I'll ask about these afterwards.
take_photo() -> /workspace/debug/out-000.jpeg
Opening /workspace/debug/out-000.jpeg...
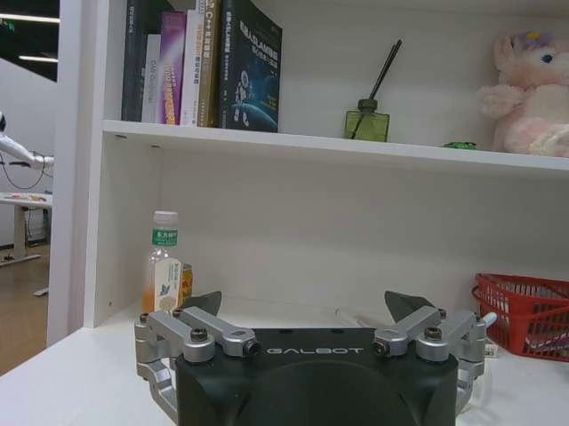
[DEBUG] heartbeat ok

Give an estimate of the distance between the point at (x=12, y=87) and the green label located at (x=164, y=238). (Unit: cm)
Approx. 471.1 centimetres
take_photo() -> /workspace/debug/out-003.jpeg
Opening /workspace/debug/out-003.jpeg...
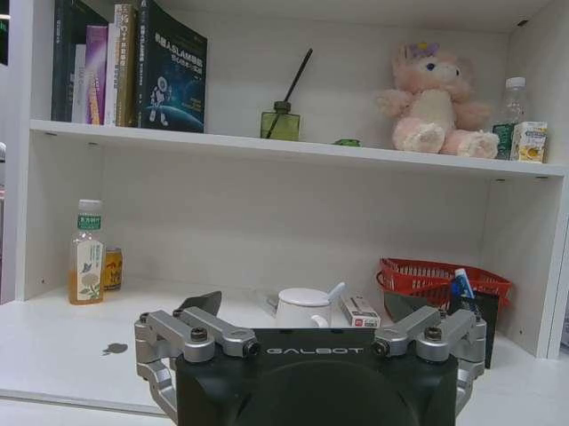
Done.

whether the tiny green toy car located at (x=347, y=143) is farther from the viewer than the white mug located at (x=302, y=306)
Yes
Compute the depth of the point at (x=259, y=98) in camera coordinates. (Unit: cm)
Approx. 83.3 centimetres
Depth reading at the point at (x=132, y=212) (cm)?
Approx. 87.1 centimetres
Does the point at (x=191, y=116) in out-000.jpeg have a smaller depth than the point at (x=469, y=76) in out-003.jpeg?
Yes
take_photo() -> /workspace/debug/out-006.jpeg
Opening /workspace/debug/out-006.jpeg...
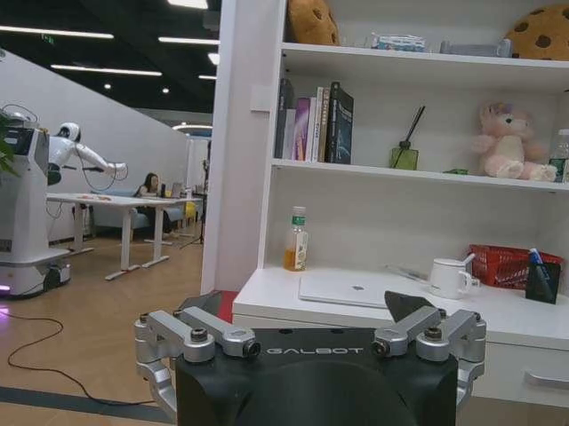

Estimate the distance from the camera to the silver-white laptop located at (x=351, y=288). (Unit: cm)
Approx. 89.5 centimetres
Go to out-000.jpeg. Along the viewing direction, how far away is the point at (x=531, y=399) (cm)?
Approx. 47.8 centimetres
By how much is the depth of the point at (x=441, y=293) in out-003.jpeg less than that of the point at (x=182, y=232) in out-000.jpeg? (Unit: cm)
11.4 centimetres
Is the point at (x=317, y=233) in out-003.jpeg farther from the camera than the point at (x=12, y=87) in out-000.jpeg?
No
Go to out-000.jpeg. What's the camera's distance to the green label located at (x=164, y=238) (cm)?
Approx. 57.7 centimetres
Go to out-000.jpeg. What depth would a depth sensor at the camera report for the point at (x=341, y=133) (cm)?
Approx. 73.4 centimetres
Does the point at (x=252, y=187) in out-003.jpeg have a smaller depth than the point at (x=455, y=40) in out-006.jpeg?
Yes
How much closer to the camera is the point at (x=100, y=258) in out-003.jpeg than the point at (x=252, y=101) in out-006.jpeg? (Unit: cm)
60.4 centimetres
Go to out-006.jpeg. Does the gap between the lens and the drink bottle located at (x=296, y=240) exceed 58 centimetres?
Yes
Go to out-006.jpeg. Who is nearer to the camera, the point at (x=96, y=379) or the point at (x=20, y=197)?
The point at (x=96, y=379)
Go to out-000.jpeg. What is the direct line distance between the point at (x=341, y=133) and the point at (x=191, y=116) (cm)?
Approx. 31.2 centimetres
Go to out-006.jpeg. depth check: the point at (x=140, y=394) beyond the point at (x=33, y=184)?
No
